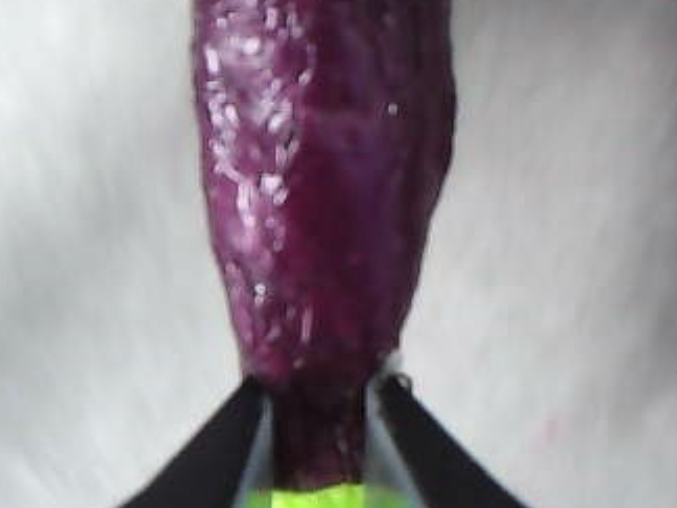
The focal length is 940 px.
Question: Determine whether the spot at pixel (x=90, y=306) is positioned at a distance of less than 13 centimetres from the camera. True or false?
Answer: false

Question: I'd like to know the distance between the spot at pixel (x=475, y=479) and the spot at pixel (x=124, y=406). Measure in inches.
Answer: About 7.7 inches.

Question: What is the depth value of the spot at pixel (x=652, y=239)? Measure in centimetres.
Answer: 21.6 centimetres or so.

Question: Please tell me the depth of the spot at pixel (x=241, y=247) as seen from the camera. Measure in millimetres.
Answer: Roughly 117 millimetres from the viewpoint.

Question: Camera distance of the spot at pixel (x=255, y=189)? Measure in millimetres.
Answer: Somewhere near 113 millimetres.

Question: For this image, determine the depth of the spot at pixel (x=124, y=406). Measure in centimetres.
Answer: Depth: 27.9 centimetres.

